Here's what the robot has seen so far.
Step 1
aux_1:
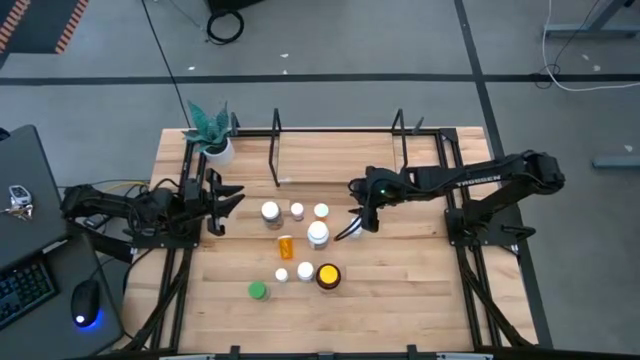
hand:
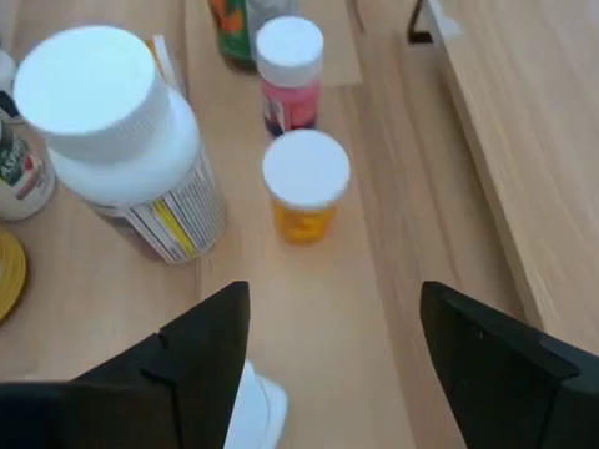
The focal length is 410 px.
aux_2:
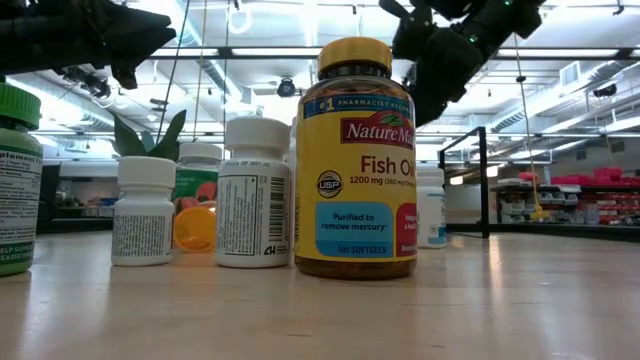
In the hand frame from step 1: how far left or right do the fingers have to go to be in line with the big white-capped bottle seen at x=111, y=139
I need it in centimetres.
8.0 cm to the left to line up with the big white-capped bottle seen at x=111, y=139.
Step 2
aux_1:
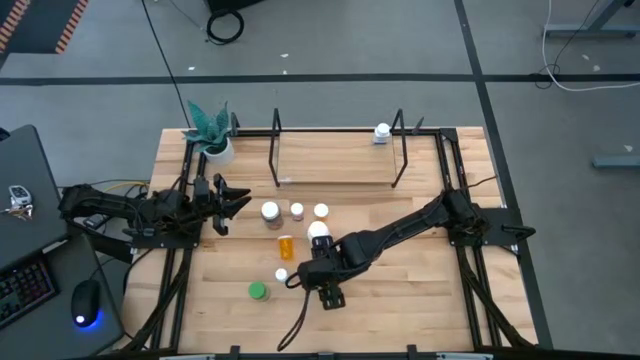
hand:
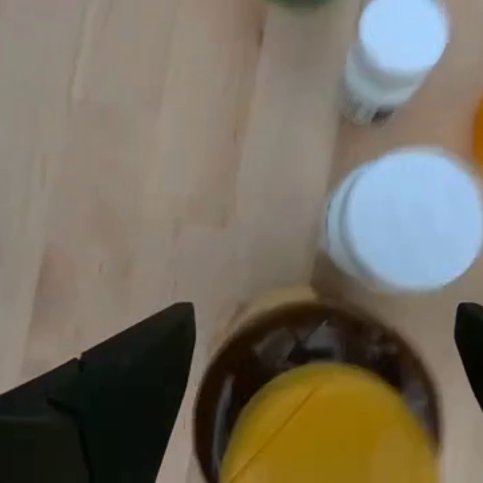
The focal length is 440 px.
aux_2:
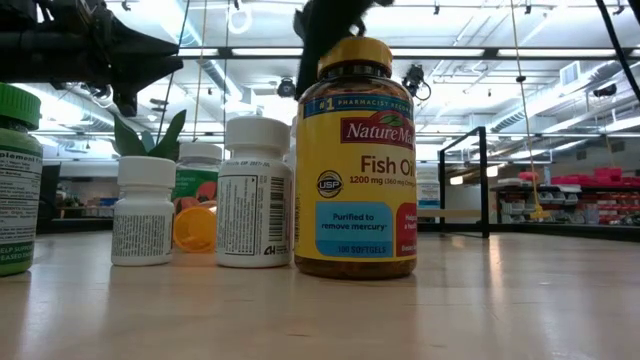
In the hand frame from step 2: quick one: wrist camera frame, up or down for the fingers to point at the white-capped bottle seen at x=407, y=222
Direction: up.
